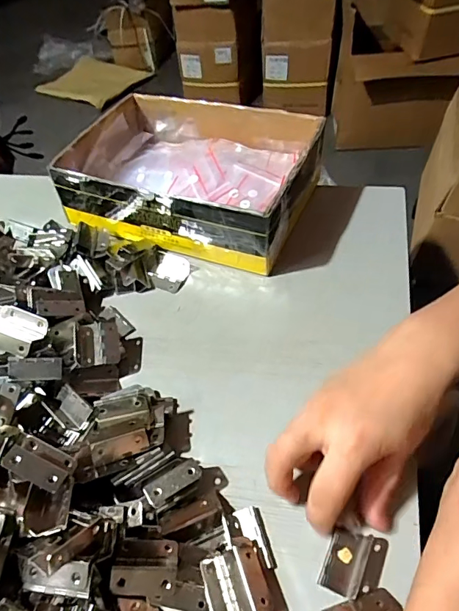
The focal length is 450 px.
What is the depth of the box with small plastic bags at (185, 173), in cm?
50.6
